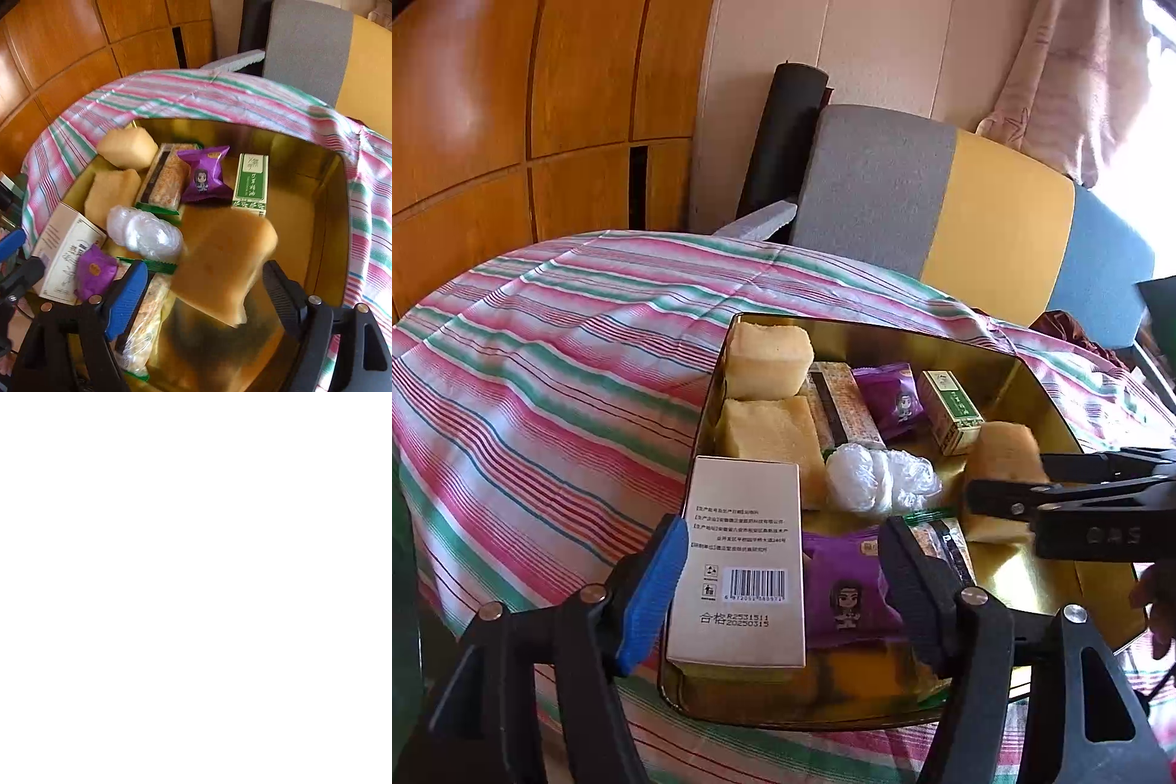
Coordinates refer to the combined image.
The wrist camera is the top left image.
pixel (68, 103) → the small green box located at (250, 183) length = 32.1 in
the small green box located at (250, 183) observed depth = 6.5 in
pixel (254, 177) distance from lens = 6.6 in
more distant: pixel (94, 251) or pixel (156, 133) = Pixel (156, 133)
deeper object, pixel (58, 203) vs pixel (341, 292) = Pixel (58, 203)
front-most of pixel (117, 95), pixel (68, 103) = Pixel (117, 95)
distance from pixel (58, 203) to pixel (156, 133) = 7.9 in
